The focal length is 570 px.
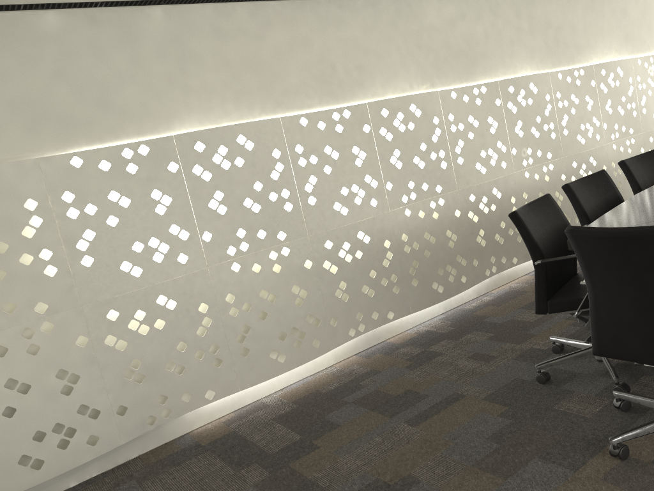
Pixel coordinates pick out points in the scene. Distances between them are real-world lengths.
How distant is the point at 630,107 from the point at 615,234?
3895 mm

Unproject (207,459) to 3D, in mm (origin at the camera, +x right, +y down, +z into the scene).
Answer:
(-515, 925, 2451)

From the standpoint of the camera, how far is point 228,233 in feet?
9.32

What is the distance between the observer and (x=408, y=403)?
2541mm

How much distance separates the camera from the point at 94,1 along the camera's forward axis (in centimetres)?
246

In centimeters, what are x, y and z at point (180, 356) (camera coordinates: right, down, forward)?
(-70, 53, 269)

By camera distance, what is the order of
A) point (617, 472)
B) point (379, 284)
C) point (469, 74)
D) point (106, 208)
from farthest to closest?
point (469, 74)
point (379, 284)
point (106, 208)
point (617, 472)

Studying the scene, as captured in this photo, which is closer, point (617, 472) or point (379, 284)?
point (617, 472)

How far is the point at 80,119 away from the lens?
8.24 ft

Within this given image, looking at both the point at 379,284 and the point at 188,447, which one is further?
the point at 379,284

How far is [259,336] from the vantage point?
9.56 feet

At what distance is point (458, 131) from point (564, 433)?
2220 mm

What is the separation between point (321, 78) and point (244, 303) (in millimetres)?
1339

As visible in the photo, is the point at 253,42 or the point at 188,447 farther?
the point at 253,42

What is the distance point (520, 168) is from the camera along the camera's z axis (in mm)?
4087

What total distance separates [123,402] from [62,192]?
96 cm

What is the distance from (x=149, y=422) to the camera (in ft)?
8.76

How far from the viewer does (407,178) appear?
3492 millimetres

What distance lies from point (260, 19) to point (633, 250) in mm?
2212

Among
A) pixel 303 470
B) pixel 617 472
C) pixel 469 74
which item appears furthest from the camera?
pixel 469 74

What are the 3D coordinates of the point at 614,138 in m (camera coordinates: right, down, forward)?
(2.42, -0.90, 4.77)

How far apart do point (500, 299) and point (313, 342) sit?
53.1 inches

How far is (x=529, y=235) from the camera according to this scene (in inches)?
90.8
